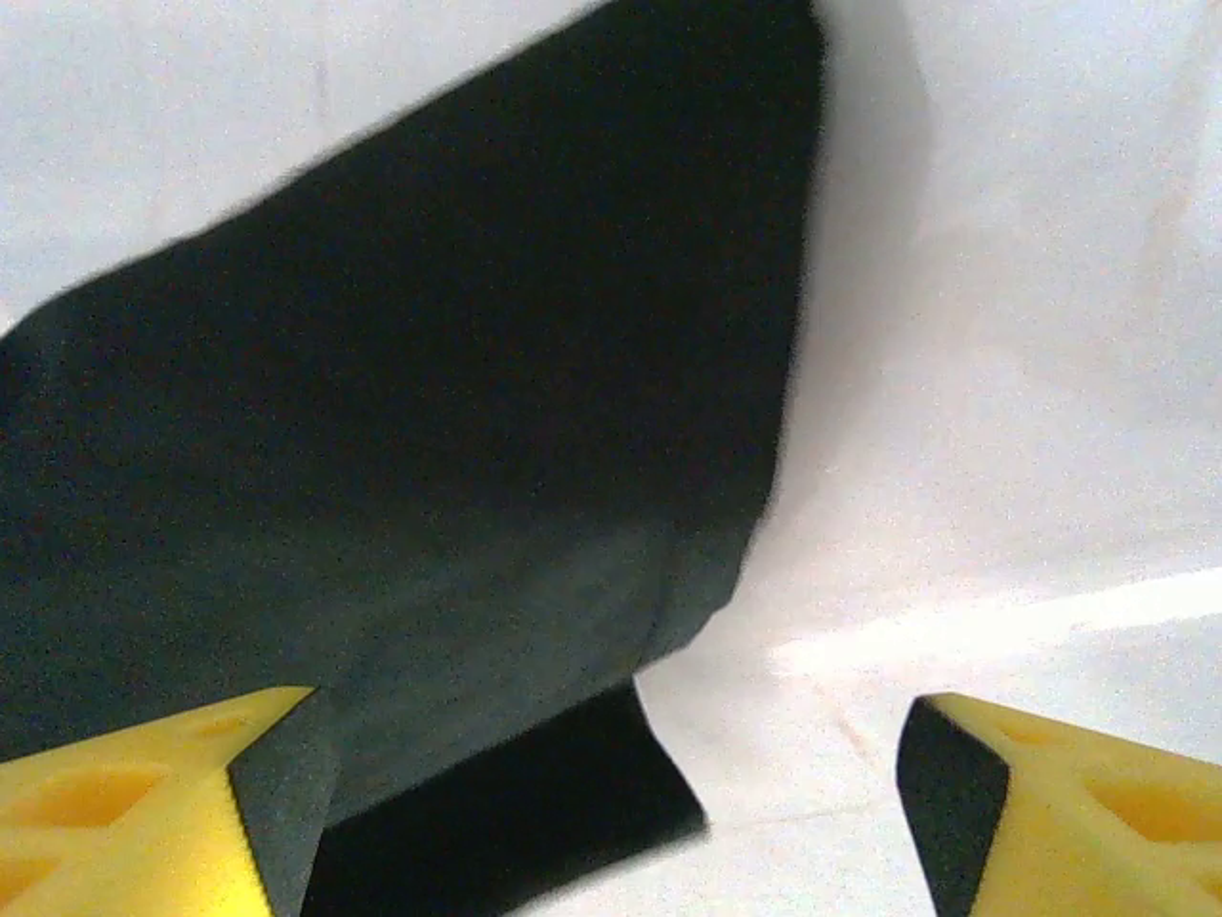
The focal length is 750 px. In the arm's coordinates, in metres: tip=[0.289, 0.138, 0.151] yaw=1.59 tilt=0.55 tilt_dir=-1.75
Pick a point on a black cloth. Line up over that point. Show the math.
Black cloth: pixel (442, 383)
Spot straight below the gripper: (877, 431)
Error right in the picture ≈ -0.102 m
Error up in the picture ≈ 0.012 m
Picture right, in the arm's axes = (cos(yaw), sin(yaw)) = (cos(1.59), sin(1.59)) = (-0.019, 1.000)
Picture up, in the arm's axes = (-sin(yaw), cos(yaw)) = (-1.000, -0.019)
Move = error right × picture right + error up × picture up = -0.102 × (-0.019, 1.000) + 0.012 × (-1.000, -0.019) = (-0.010, -0.102) m
Goal = tip + move = (0.289, 0.138) + (-0.010, -0.102) = (0.279, 0.036) m
Length of the move = √((-0.010)² + (-0.102)²) = 0.102 m
Lined up before the move (within 0.02 m)? 0.102 ≥ 0.02, so no
